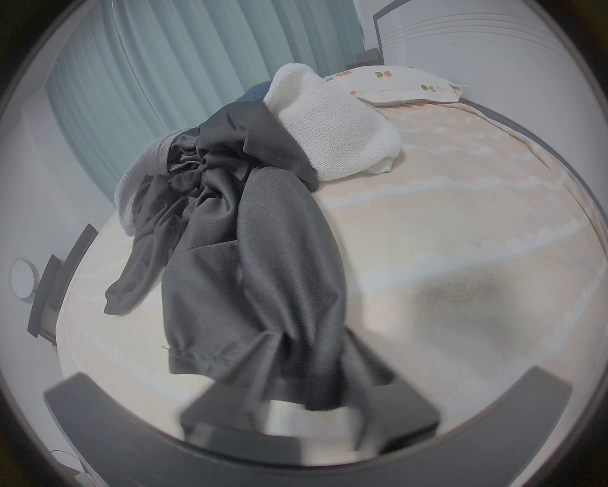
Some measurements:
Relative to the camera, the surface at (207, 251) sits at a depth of 4.2 inches.
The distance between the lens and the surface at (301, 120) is 5.1 inches.
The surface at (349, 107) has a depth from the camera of 4.9 inches.
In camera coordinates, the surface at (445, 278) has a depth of 3.0 inches.
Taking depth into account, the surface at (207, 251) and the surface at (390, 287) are 4.7 inches apart.
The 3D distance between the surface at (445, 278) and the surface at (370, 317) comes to 2.0 inches.
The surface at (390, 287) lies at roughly 3.3 inches from the camera.
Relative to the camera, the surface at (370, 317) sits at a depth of 3.1 inches.
